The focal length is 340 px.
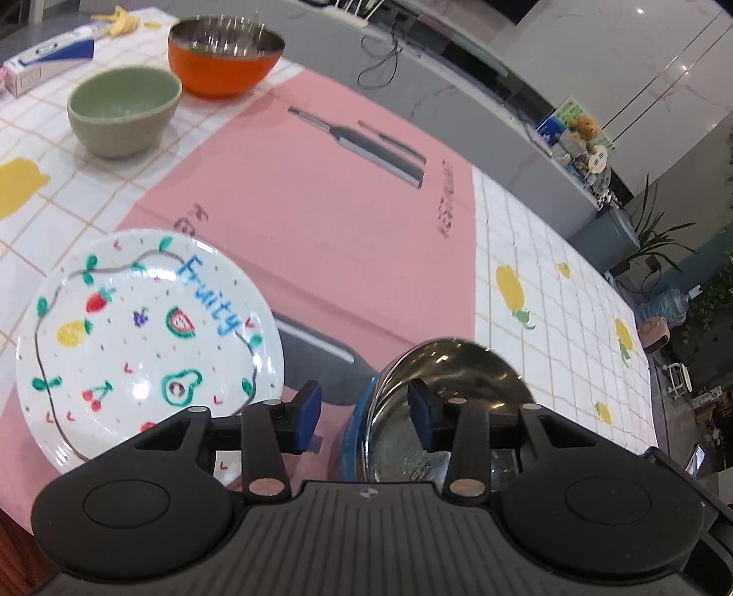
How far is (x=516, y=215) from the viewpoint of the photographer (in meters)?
0.467

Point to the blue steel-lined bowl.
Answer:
(451, 394)

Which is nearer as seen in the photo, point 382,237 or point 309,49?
point 382,237

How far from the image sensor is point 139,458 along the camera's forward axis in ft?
0.195

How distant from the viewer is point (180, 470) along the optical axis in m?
0.059

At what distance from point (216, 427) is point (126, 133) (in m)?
0.212

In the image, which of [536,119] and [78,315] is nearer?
[78,315]

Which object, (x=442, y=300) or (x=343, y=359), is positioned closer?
(x=343, y=359)

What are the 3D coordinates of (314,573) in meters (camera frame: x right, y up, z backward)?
(-0.008, -0.039, -0.039)

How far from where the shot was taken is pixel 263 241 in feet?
0.761

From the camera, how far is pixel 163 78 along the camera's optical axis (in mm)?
198

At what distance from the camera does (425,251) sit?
31.3cm

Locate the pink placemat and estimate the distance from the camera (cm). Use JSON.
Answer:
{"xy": [330, 220], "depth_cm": 27.4}

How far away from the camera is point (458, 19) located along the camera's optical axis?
3.470 feet

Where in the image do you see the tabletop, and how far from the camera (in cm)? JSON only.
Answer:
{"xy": [549, 274], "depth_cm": 43.2}

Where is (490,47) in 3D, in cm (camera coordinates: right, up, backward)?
(54.9, 115.0, -112.5)

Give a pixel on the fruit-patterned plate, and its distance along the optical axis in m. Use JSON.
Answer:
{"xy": [146, 339], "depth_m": 0.145}

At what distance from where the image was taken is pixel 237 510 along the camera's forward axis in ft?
0.174

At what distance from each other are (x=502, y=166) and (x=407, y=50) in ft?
2.154

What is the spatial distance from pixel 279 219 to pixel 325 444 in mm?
164

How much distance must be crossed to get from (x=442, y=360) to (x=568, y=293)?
1.181 ft
